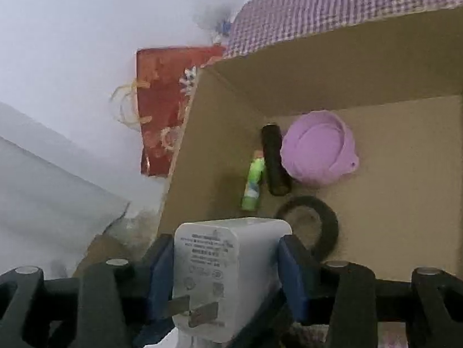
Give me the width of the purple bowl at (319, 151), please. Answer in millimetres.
73 mm
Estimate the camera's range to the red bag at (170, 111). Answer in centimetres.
89.9 cm
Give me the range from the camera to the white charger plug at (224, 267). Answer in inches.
4.6 in
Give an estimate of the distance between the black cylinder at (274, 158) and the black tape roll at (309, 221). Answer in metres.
0.077 m
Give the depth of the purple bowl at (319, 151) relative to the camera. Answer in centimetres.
38.3 cm
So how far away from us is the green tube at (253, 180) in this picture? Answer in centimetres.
42.1 cm
